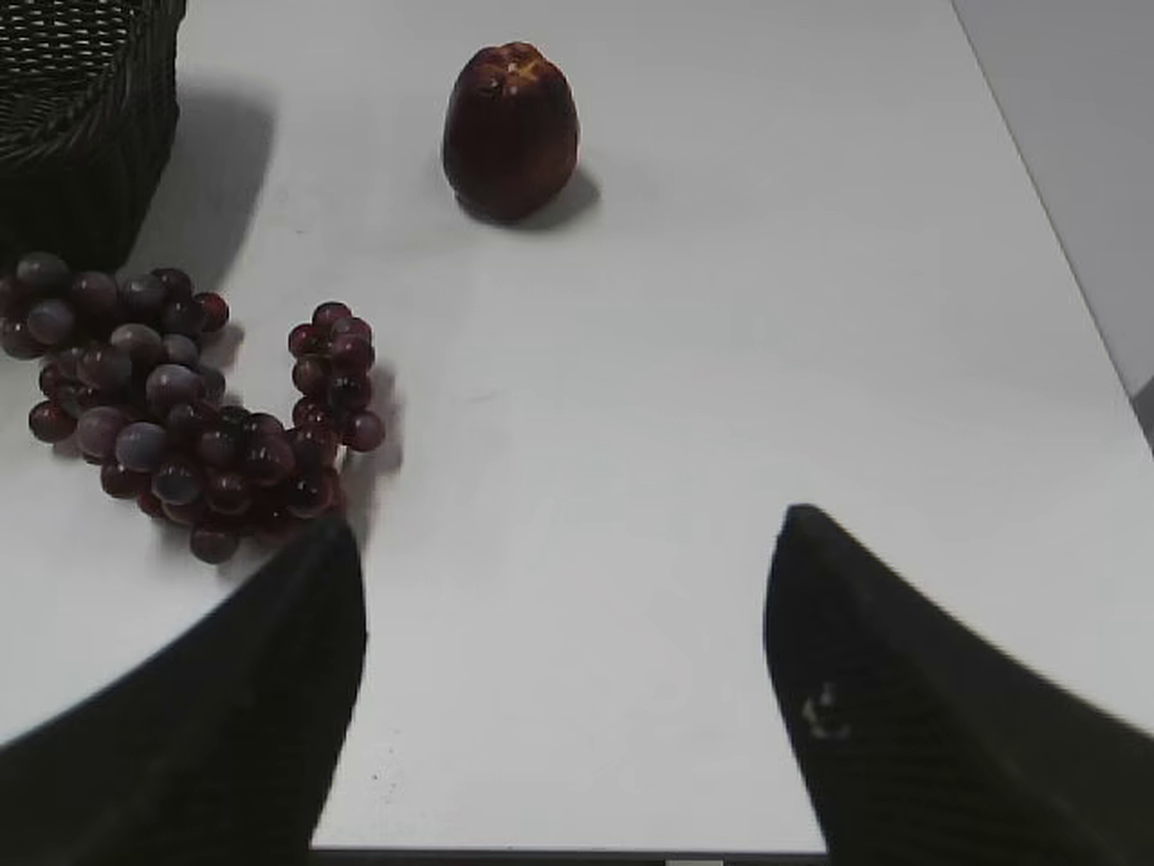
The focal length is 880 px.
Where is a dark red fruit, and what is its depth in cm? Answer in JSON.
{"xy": [514, 130], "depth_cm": 40.2}
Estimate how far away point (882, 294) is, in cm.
40.3
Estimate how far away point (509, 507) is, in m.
0.345
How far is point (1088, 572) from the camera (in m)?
0.318
